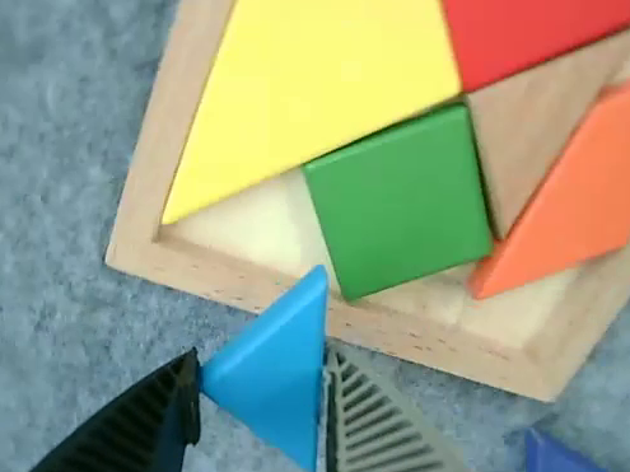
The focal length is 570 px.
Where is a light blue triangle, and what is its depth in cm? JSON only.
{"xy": [276, 378], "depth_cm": 11.9}
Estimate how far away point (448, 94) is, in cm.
11.7
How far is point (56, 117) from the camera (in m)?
0.128
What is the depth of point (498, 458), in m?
0.169
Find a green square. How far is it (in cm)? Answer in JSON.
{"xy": [405, 196], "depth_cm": 12.5}
